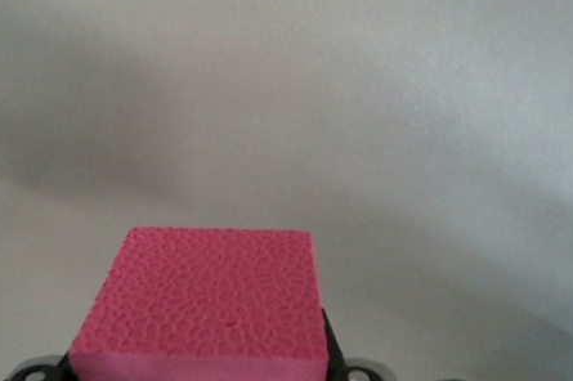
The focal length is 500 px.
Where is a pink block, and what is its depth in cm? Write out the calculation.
Location: (197, 354)
Edges: (72, 345), (326, 345)
Size in pixels = 326 - 72 = 254 px
Physical size ~ 5.9 cm
Depth = focal length * physical size / size in pixels = 500 * 5.9 / 254 = 11.6 cm
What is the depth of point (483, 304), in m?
0.325
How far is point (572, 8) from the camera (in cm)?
26.0
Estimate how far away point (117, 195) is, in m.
0.286
